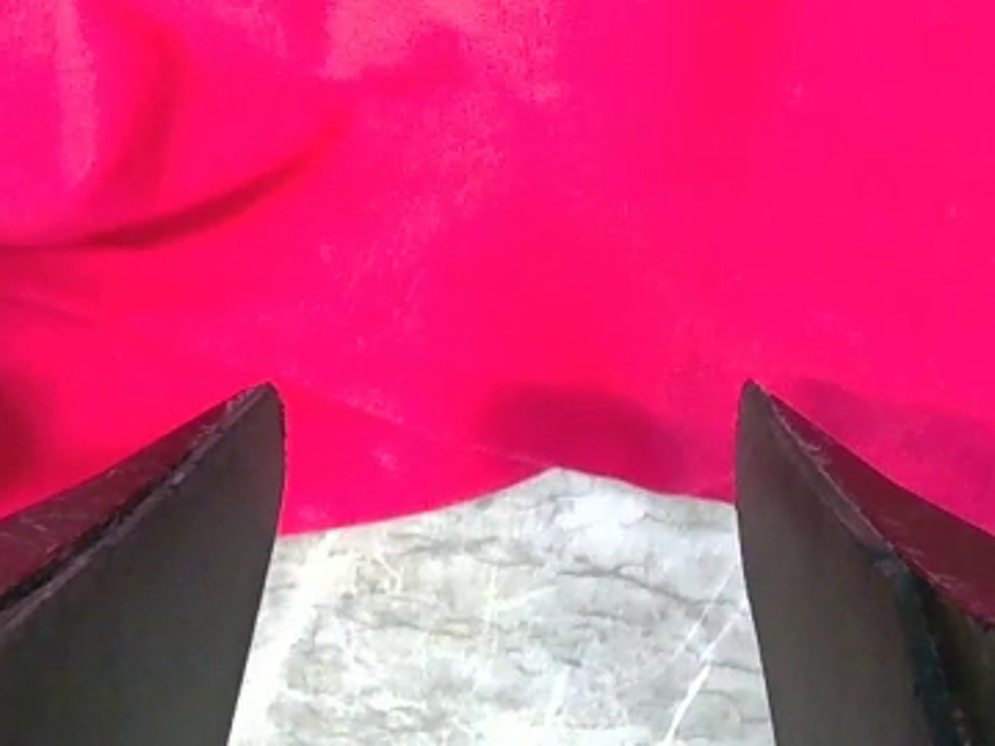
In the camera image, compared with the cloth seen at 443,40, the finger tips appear lower.
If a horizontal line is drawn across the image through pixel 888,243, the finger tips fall below it.
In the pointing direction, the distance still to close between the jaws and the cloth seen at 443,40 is 57 mm.
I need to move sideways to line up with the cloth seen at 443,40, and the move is 10 mm to the left.
